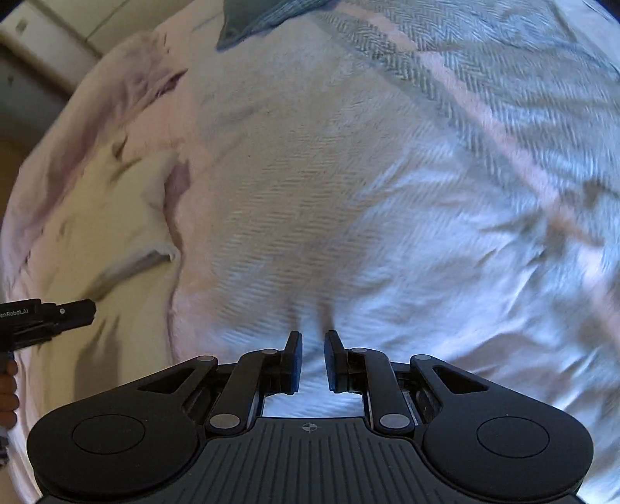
Q1. ok so point x=113, y=153 and point x=359, y=315, which one is further away from the camera in this shot
A1. point x=113, y=153

Q2. how far away is point x=318, y=473 from point x=105, y=408
Roughly is fine.
A2. 5 centimetres

Q3. Quick one: point x=427, y=416 nearer the lens than point x=135, y=192? Yes or no?
A3. yes

